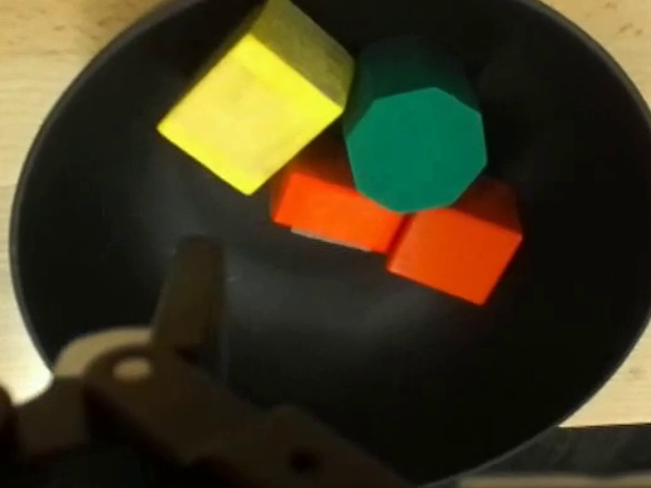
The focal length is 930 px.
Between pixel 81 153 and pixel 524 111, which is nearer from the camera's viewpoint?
pixel 81 153

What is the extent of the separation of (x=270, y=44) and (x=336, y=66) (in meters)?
0.028

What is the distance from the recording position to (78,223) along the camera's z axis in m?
0.255

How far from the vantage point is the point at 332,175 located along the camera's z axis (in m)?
0.268

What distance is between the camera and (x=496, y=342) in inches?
11.39

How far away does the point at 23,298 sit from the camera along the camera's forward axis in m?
0.231

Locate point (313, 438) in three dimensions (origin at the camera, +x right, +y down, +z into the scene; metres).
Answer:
(-0.001, 0.019, 0.092)

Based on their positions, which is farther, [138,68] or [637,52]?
[637,52]

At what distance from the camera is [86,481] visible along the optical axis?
0.104m

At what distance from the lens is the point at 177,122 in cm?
24.2

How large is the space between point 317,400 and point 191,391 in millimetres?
199

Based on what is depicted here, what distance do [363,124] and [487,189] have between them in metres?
0.060

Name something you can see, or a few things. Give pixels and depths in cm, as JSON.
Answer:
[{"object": "bowl", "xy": [579, 144], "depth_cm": 26.2}]

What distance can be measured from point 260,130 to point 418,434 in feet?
0.350

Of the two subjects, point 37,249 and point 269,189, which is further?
point 269,189

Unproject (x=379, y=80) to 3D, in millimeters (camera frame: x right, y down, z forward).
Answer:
(14, -44, 246)

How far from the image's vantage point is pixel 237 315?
31.6cm

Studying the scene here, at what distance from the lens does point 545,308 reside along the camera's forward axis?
27.9 cm
